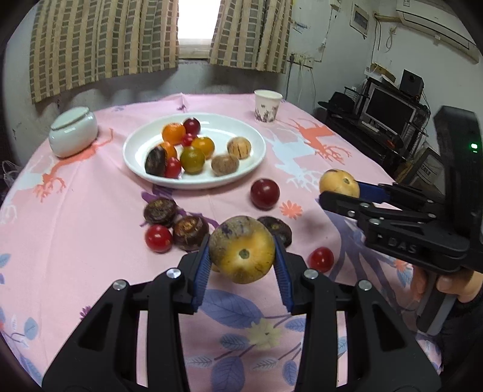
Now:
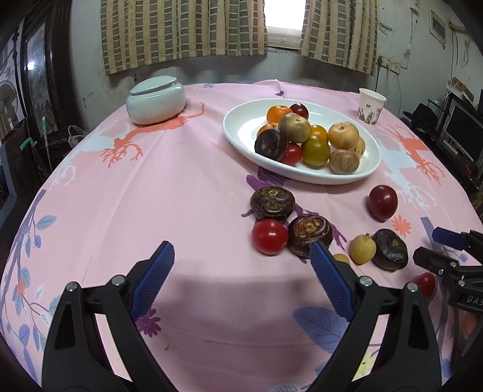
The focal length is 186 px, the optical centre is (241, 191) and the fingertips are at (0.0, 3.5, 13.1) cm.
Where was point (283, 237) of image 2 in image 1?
[166, 237]
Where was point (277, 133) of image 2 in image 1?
[158, 152]
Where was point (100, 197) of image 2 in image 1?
[39, 230]
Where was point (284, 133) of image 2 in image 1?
[164, 151]
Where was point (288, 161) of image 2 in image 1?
[170, 174]
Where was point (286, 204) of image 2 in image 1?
[167, 211]
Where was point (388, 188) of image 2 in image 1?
[267, 180]
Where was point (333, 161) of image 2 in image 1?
[213, 166]
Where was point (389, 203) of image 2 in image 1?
[269, 193]
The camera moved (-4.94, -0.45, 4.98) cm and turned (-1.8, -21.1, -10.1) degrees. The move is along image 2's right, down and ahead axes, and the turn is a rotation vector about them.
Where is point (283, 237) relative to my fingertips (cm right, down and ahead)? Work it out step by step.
Match in image 1: (166, 237)
Lens distortion: too large to triangulate
Depth: about 14.3 cm
Right of the camera: about 3.4 cm
Down from the camera: about 3.7 cm
From the fingertips = (right, down, depth) - fingertips = (3.4, 3.7, 14.3) - (0.0, 3.5, 13.1) = (3.4, 0.2, 1.2) cm
Is that point where the fingertips would close? maybe
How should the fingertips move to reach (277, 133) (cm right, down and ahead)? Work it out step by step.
Match in image 1: (158, 152)
Lens distortion: too large to triangulate
Depth: about 19.7 cm
Right of the camera: about 4.0 cm
Down from the camera: about -6.5 cm
From the fingertips = (right, down, depth) - fingertips = (4.0, -6.5, 19.7) - (0.0, 3.5, 13.1) = (4.0, -10.0, 6.6) cm
Is that point where the fingertips would close? no
